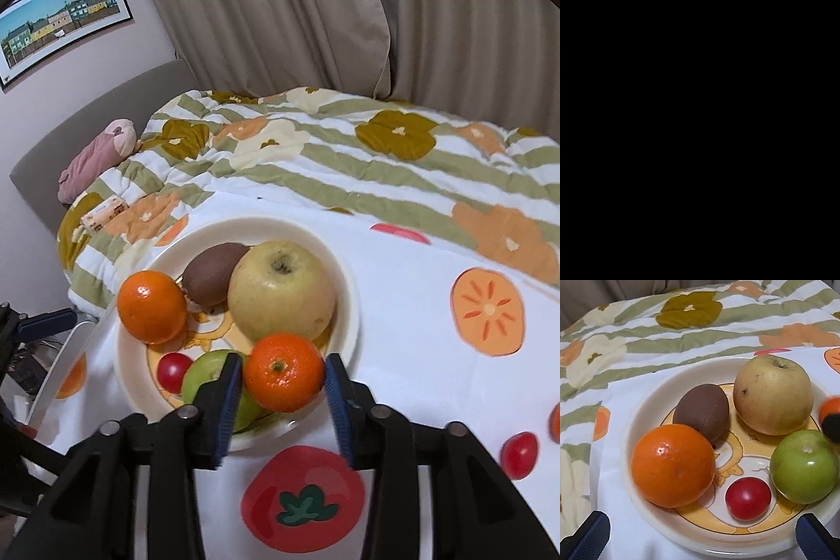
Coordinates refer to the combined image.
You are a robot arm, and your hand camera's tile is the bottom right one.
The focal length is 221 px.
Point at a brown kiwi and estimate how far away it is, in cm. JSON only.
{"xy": [701, 412], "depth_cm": 17.9}
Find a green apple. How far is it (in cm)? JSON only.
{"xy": [804, 471], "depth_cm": 13.0}
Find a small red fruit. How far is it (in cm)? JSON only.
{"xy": [748, 498], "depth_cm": 14.5}
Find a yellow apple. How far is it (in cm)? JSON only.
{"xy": [773, 395], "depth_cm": 15.5}
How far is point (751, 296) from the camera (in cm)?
69.2
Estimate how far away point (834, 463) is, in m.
0.13
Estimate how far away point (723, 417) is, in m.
0.18
